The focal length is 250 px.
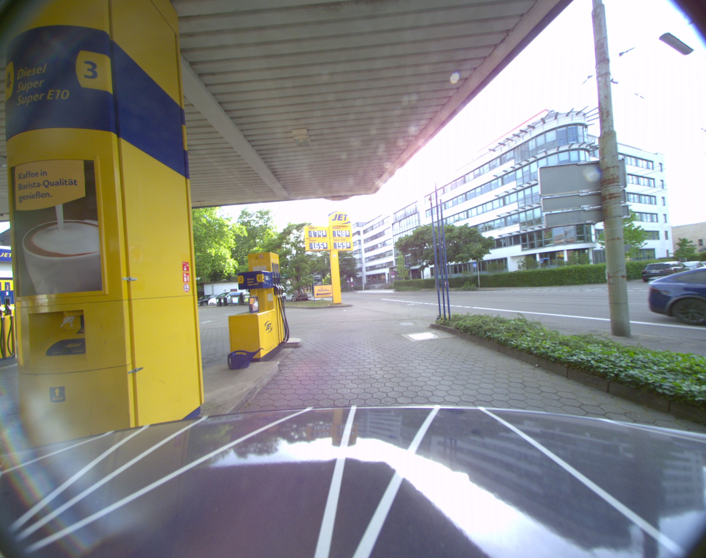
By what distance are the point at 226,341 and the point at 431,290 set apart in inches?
1317

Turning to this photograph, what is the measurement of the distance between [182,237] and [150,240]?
450mm

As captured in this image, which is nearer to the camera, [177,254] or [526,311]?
[177,254]

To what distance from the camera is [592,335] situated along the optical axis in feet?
22.5

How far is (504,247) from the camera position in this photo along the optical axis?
124 ft

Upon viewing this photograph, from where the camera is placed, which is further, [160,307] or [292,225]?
[292,225]

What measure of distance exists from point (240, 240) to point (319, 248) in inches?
2166

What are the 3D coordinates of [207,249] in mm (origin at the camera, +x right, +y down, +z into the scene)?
(-19930, -4307, 33569)

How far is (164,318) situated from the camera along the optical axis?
2358 mm

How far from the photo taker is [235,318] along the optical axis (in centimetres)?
1643

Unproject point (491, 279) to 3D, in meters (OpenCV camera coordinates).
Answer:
(17.22, -0.34, 31.08)

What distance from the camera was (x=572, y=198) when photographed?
6.21 m

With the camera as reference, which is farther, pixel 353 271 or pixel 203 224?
pixel 353 271

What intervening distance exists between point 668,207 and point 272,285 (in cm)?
7337

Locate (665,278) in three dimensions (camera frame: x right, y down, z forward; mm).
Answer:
(9491, -110, 7576)

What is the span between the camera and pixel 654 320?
7.57m

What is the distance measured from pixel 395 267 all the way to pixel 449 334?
188ft

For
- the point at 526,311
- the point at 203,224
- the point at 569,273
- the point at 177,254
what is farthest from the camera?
the point at 203,224

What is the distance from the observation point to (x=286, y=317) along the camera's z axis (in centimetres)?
1568

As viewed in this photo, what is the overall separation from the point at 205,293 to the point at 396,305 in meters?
29.0

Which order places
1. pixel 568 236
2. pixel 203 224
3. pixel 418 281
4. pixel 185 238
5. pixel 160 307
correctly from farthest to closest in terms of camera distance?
pixel 418 281
pixel 203 224
pixel 568 236
pixel 185 238
pixel 160 307

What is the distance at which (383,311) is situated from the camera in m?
16.0

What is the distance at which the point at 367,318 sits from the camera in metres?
12.9
